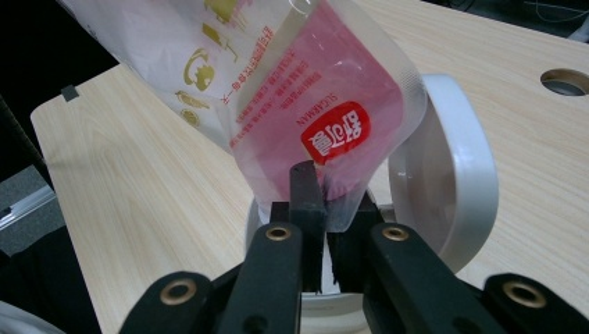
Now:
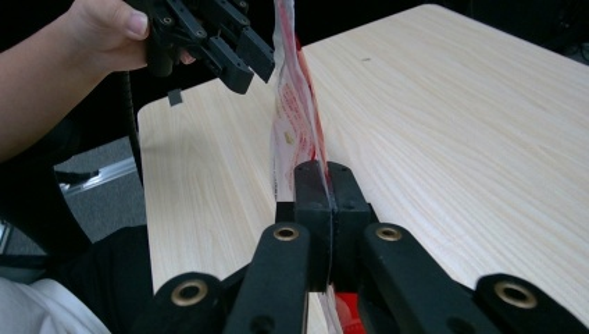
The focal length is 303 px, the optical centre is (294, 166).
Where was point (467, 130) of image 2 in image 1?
hidden
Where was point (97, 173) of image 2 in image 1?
[10, 210]
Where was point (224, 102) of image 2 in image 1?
[125, 90]
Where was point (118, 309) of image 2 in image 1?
[51, 300]
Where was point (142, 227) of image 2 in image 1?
[64, 226]
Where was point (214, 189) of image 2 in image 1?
[125, 162]
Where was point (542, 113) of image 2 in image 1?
[394, 41]
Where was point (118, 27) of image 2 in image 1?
out of view
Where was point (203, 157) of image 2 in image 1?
[109, 139]
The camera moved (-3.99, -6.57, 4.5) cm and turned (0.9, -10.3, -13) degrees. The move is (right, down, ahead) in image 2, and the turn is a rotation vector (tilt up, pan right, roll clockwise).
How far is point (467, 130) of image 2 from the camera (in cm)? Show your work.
In image 1: hidden, so can't triangulate
Depth by eye ≈ 36.0 cm
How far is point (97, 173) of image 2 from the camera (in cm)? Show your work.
In image 1: (10, 210)
Lens distortion: small
With the camera's turn undone = (10, 210) rotated by (-0.9, 10.3, 13) degrees = (95, 158)
Parallax in y = 158 − 173 = -15 px
Pixels from centre = 158 − 166 = -8 px
Depth = (focal length × move down − pixels from centre × move ahead) / parallax = (303 × (-6.57) − (-8) × 4.5) / (-15) = (-1990.71 − (-36)) / (-15) = -1954.71 / (-15) = 130.3 cm
